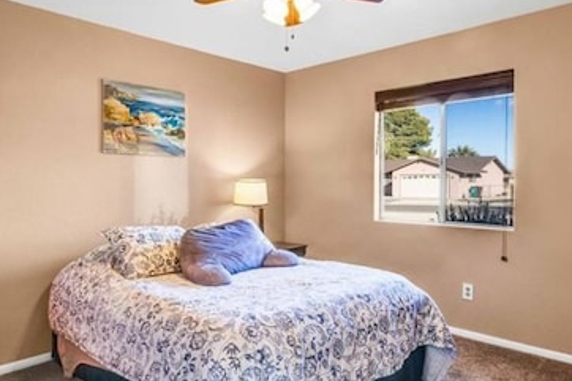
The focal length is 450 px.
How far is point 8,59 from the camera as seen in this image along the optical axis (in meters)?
3.05

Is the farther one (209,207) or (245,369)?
(209,207)

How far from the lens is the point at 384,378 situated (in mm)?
2463

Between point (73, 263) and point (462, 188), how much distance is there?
3041mm

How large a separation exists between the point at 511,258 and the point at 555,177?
669mm

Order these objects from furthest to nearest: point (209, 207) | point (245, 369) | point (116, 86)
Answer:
1. point (209, 207)
2. point (116, 86)
3. point (245, 369)

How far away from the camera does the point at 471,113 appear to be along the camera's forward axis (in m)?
3.67

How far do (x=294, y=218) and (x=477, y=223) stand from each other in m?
1.93

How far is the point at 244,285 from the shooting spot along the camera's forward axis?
2.61 meters

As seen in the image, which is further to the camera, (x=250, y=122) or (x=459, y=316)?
(x=250, y=122)

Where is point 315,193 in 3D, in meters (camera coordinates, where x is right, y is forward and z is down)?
(0.31, 4.68, 0.03)

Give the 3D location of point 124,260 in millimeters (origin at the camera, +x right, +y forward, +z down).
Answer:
(-1021, 2857, 438)

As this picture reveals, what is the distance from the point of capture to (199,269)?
2727 millimetres

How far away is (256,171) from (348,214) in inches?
41.2

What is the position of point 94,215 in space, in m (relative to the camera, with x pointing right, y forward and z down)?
(-1.47, 3.46, 0.19)

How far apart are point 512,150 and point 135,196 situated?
2997 millimetres

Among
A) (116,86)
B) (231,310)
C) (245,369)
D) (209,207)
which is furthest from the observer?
(209,207)

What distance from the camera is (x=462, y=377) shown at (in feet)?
9.60

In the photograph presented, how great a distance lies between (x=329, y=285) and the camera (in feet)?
8.36

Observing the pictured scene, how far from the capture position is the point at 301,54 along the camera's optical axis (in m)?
4.31

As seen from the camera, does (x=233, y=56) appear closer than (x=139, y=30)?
No

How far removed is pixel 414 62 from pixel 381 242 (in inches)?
64.3

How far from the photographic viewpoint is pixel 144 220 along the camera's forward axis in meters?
3.76
